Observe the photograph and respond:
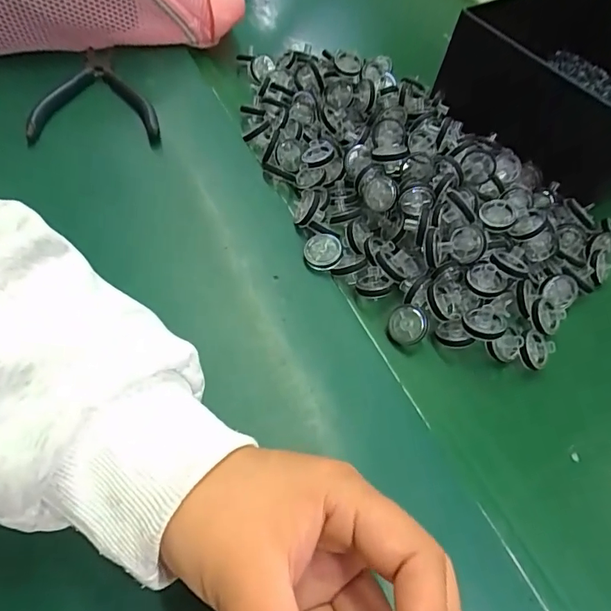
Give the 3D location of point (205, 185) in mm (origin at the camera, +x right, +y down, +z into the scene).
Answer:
(-80, -96, 363)

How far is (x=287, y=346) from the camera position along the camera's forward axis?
0.271 m

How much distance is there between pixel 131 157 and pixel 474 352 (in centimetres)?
30.1

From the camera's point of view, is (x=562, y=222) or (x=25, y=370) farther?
(x=562, y=222)

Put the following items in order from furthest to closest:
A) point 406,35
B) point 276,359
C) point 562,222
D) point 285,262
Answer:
point 406,35
point 562,222
point 285,262
point 276,359

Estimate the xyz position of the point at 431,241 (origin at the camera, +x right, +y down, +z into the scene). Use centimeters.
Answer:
(8.1, -4.1, 29.2)

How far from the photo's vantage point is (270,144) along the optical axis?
1.157ft

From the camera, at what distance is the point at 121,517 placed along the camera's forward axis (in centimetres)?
16.5

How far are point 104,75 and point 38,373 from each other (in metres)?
0.303

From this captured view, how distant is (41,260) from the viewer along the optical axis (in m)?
0.219

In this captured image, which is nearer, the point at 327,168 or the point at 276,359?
the point at 276,359

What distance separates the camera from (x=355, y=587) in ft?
0.543

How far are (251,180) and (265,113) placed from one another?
66 millimetres

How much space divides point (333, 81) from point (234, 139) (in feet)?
0.321

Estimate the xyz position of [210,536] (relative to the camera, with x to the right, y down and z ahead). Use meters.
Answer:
(-0.031, 0.075, 0.148)

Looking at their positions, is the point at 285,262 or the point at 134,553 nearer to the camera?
the point at 134,553

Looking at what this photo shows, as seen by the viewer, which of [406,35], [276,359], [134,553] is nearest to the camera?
[134,553]

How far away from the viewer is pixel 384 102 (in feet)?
1.234

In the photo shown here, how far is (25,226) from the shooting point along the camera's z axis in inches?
8.43

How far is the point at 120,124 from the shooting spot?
35.5 cm

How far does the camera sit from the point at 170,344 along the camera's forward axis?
0.207m

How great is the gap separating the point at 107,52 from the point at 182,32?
0.070 metres

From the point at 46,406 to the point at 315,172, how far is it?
24.3 cm
